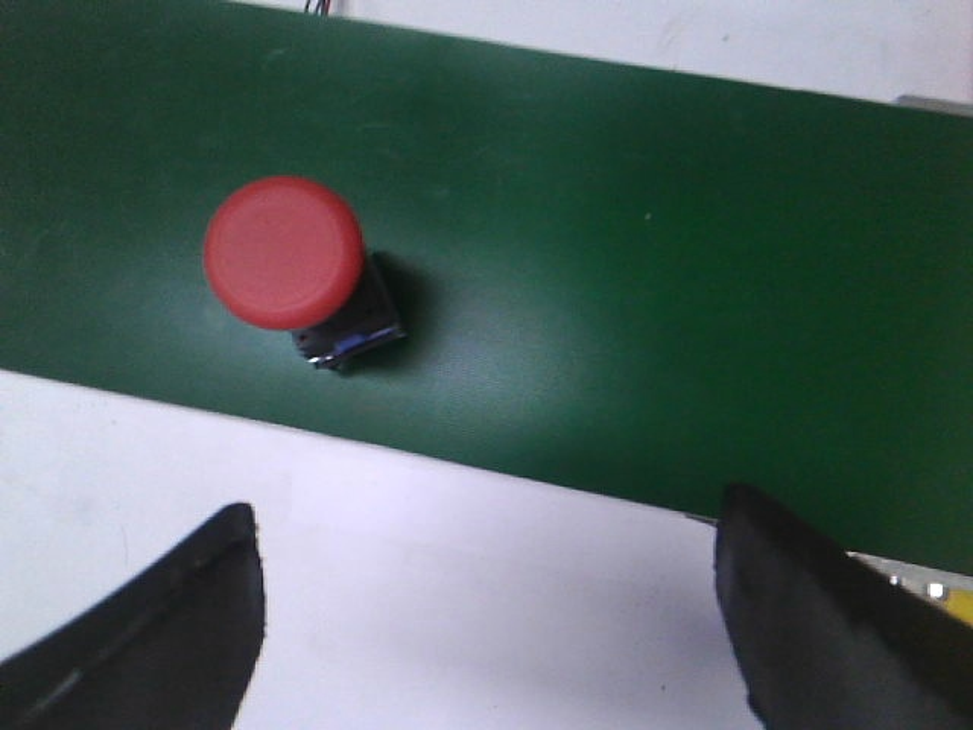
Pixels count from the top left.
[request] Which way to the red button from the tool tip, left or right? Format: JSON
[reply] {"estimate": "left"}
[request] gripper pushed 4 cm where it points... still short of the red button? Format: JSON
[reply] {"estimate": true}
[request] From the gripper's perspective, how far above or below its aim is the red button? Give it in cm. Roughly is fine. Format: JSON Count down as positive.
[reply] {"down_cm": -3}
